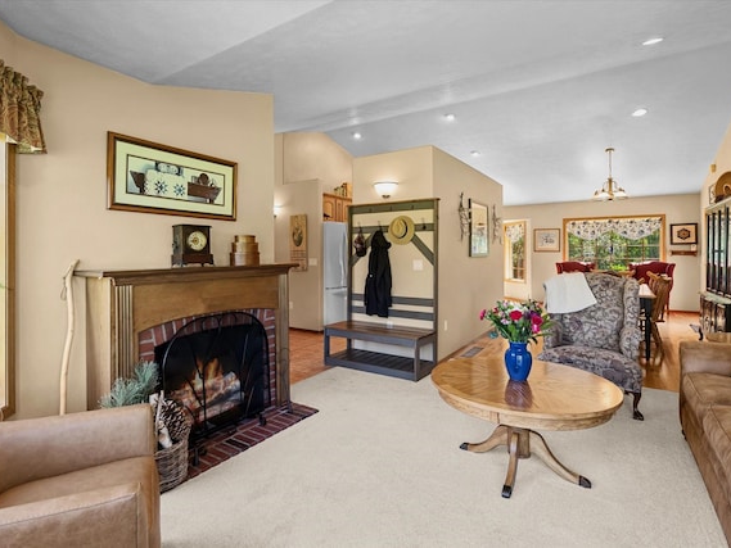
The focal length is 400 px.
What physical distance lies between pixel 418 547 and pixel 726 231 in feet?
14.5

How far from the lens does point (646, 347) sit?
4708 millimetres

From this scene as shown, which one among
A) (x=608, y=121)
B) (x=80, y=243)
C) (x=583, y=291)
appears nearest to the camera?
(x=80, y=243)

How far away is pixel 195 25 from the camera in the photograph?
2.23 meters

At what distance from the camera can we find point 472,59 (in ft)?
10.1

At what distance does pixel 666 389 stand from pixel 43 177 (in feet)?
16.5

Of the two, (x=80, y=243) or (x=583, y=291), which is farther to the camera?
(x=583, y=291)

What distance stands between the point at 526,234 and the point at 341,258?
584 cm

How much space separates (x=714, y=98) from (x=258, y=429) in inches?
241

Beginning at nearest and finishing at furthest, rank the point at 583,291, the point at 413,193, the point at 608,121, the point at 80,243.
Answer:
the point at 80,243
the point at 583,291
the point at 413,193
the point at 608,121

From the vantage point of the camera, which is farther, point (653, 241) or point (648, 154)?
point (653, 241)

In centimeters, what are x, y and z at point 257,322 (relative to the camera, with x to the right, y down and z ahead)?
(-84, 38, 311)

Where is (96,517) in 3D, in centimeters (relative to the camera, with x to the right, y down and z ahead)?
(-71, 65, 105)

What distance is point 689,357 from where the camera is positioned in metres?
2.66

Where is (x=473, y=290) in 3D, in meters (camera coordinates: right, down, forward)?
(1.52, 0.24, 5.72)

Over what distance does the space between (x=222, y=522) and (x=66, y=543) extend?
0.94 metres

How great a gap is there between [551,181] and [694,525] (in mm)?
7405

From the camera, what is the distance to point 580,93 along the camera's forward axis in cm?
475

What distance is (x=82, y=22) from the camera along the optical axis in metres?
2.06

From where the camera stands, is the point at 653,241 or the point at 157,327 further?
the point at 653,241

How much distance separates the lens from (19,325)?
215 cm

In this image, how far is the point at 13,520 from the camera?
0.99 meters

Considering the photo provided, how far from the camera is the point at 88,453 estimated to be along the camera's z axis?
5.02 ft
